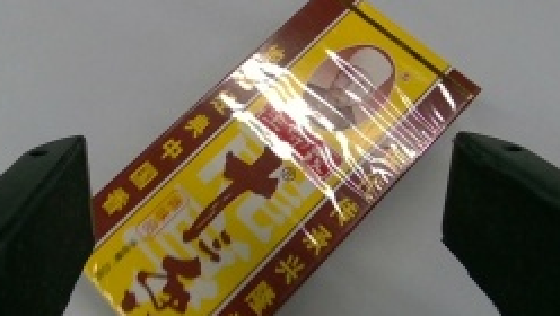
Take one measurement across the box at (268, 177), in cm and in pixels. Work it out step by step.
Actual size ~ 5.9 cm
Edge pixels: (194, 106), (337, 244)
Size in the image = sqrt((337 - 194)**2 + (244 - 106)**2) = 199 px
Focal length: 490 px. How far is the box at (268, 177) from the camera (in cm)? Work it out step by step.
Distance from the camera = focal length * actual size / size in the image = 490 * 5.9 / 199 = 14.5 cm
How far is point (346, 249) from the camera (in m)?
0.156
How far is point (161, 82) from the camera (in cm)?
18.0
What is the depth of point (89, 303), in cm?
15.6
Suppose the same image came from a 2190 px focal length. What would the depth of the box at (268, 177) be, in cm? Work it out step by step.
Distance from the camera = focal length * actual size / size in the image = 2190 * 5.9 / 199 = 64.9 cm
